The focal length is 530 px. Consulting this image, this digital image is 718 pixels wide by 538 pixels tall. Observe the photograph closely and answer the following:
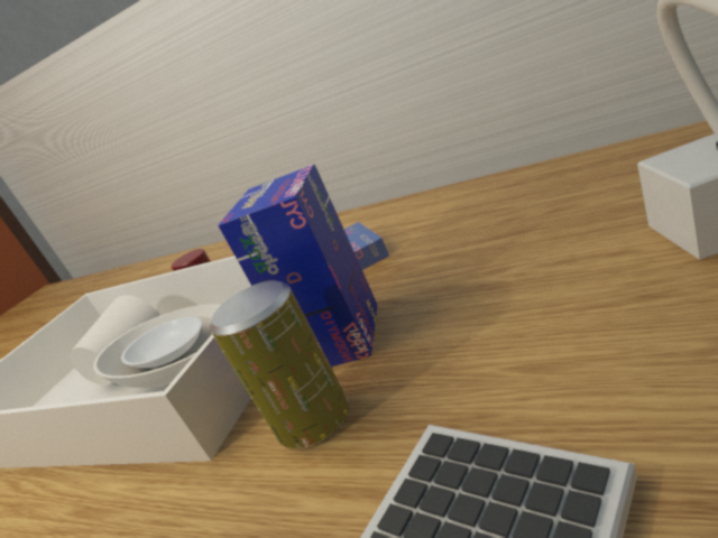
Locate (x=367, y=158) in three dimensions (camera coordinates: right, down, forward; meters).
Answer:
(0.015, -0.197, 0.939)

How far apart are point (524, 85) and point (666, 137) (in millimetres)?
218

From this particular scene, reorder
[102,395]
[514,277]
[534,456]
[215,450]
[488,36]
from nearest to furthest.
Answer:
[534,456] → [215,450] → [514,277] → [102,395] → [488,36]

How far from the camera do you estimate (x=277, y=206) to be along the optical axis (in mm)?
429

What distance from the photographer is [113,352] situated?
0.603m

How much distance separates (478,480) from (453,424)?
0.071 m

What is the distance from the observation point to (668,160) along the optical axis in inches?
17.63

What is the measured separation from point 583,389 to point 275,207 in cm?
26.7

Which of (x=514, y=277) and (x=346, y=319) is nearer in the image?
(x=346, y=319)

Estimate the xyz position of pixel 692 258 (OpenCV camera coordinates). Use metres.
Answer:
(0.274, -0.009, 0.432)

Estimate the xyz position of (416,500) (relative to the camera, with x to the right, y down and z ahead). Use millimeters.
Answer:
(34, 136, 310)

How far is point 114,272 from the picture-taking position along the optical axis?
1168 mm

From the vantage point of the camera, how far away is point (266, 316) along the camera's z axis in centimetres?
36.5

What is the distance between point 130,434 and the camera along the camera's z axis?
0.464 m

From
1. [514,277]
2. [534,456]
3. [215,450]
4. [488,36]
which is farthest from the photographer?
[488,36]

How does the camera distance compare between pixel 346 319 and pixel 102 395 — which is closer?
pixel 346 319

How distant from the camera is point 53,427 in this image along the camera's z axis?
1.639ft

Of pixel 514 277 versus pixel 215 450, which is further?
pixel 514 277

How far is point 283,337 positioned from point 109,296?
507 millimetres

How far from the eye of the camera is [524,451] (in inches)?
12.22

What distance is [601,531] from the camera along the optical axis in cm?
25.6

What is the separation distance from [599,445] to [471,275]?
0.838ft

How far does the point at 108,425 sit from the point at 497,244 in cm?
42.7
